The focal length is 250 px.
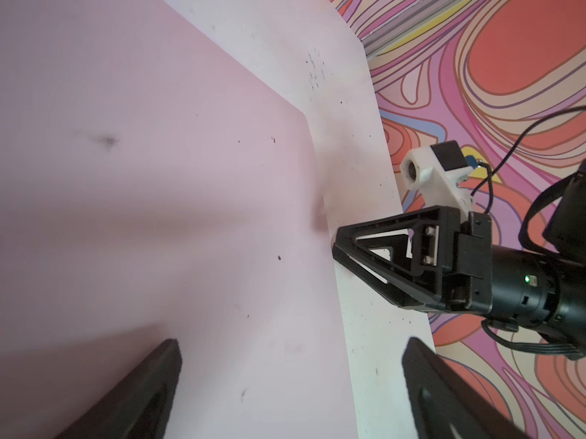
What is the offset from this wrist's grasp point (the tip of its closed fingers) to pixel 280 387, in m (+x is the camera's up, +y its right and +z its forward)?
(-0.052, -0.005, 0.065)

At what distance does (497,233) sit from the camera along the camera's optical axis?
20.02 inches

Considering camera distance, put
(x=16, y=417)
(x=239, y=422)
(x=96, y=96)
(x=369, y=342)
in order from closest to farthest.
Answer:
(x=16, y=417)
(x=96, y=96)
(x=239, y=422)
(x=369, y=342)

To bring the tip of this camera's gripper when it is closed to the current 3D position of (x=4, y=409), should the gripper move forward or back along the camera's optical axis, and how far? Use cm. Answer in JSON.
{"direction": "back", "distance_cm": 2.2}

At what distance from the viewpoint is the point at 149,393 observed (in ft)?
0.250

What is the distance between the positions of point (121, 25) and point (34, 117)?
66 mm

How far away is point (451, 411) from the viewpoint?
0.070 meters

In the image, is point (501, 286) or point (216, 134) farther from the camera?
point (501, 286)

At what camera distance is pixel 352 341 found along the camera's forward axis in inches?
9.92

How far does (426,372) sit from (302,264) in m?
0.129

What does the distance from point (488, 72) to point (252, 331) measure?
0.632 metres

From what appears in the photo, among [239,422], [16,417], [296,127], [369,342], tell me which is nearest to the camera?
[16,417]

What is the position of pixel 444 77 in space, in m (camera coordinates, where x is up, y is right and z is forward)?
(0.288, 0.326, 0.535)

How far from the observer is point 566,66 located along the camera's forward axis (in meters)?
0.435

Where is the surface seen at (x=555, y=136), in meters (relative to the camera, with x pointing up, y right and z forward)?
(0.140, 0.469, 0.450)

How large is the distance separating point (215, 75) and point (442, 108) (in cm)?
55.1

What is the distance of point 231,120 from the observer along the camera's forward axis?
17.0 centimetres

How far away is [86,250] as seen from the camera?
0.308 ft

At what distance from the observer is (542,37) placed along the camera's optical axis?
0.449 metres

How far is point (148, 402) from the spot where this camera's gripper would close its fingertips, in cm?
4.6

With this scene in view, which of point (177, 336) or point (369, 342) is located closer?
point (177, 336)

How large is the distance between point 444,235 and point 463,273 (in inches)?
1.04

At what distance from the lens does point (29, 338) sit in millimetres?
79

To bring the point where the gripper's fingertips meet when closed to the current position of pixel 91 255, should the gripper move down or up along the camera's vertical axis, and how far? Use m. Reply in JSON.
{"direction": "up", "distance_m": 0.036}

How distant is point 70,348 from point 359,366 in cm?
24.1

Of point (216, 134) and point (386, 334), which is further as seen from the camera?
point (386, 334)

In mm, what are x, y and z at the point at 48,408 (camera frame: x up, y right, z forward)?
(-58, -81, 80)
